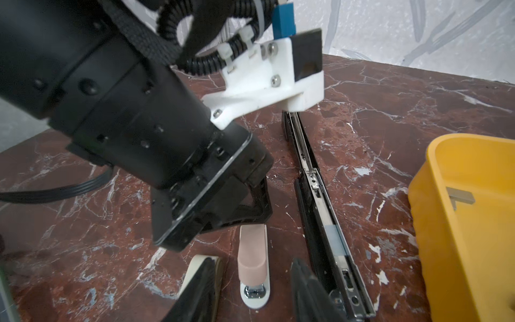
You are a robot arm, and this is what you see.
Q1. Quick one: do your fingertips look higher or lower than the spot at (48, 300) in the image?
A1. Higher.

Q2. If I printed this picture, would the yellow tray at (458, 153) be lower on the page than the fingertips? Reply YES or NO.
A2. NO.

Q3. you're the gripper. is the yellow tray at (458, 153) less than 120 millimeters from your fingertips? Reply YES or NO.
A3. NO.

